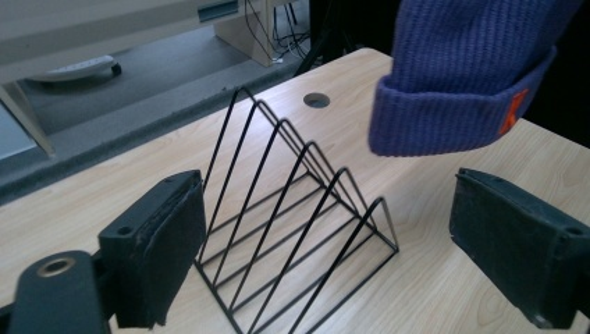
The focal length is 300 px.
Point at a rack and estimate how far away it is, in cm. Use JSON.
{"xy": [312, 265], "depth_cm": 33.8}
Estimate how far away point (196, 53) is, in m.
1.833
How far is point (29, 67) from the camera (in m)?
1.047
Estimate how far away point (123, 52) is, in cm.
181.7
